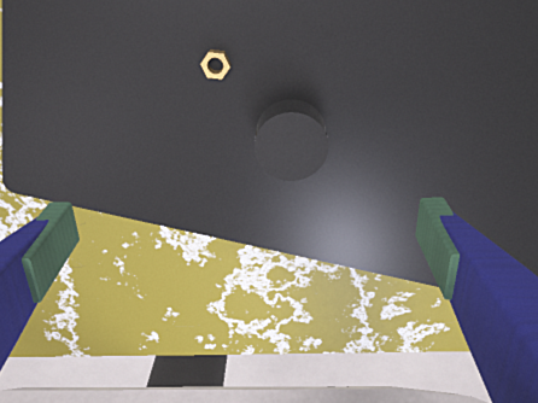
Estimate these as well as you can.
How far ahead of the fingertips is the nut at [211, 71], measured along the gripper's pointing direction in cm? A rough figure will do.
about 25 cm
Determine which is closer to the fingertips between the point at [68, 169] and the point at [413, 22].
the point at [413, 22]
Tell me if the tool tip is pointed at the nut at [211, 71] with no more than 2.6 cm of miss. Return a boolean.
false
